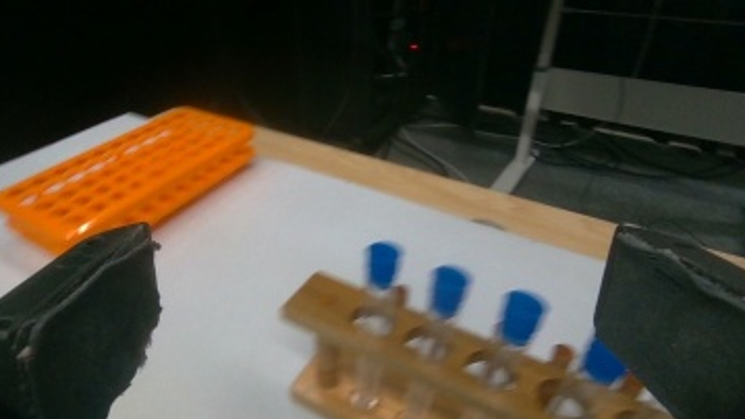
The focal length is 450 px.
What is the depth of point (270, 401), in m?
0.286
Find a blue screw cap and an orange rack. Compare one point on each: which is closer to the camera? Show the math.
Blue screw cap: at (602, 366), depth ≈ 17.0 cm
Orange rack: at (123, 185), depth ≈ 41.8 cm
Comparison: 17.0 < 41.8
Closer to the camera: blue screw cap
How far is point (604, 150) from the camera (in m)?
1.833
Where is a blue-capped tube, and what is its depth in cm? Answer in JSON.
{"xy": [428, 345], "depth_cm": 21.1}
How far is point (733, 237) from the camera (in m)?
1.362
